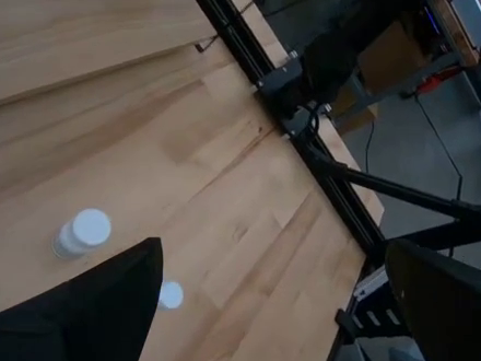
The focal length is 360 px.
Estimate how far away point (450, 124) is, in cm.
474.2
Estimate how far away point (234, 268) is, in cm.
49.4
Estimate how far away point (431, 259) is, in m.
0.087
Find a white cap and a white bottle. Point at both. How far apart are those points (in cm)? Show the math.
White cap: at (171, 290), depth: about 34.9 cm
White bottle: at (85, 232), depth: about 30.6 cm
Gap across the image: about 9.0 cm
Depth gap = 34.9 - 30.6 = 4.3 cm
Total distance = sqrt(gap across the image^2 + depth gap^2) = sqrt(9.0^2 + 4.3^2) = 10.0 cm
